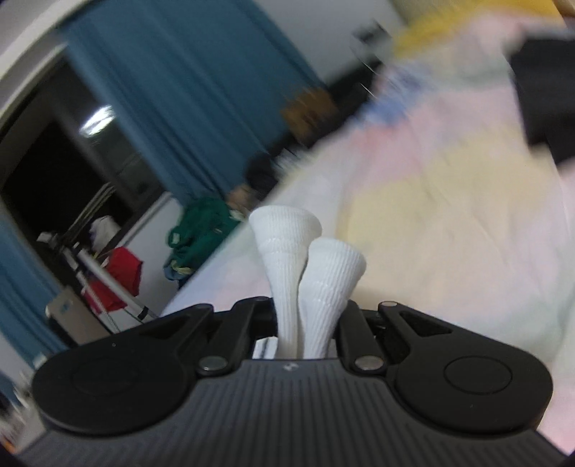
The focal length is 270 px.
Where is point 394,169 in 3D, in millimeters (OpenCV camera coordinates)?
(180, -99, 446)

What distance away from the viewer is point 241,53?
1647 mm

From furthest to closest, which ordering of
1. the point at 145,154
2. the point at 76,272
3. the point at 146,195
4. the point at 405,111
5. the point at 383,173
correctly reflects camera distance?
the point at 146,195 → the point at 145,154 → the point at 76,272 → the point at 405,111 → the point at 383,173

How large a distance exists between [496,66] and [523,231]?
1.424 ft

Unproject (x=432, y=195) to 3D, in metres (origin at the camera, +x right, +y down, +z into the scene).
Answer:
(0.196, -0.042, 0.339)

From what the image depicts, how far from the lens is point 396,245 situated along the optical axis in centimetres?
32.4

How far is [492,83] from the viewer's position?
1.263 ft

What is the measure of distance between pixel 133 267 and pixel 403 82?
1500 millimetres

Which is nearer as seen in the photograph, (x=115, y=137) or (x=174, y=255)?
(x=174, y=255)

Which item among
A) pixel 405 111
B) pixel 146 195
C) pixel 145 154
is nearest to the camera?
pixel 405 111

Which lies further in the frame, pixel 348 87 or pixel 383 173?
pixel 348 87

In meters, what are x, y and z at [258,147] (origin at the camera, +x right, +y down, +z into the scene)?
(-0.231, -0.531, 1.770)

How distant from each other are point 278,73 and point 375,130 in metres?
1.507

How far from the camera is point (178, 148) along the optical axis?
154.4 centimetres

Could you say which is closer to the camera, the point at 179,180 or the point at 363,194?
the point at 363,194

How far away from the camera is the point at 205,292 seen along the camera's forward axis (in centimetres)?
52.8

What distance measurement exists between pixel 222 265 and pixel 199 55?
1664 mm

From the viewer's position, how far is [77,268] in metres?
0.967

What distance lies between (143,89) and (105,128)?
1.439 ft

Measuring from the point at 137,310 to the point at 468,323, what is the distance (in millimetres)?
1258

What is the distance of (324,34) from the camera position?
150.5 cm

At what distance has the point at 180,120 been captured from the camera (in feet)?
5.038

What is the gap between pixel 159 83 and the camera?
1.435 m
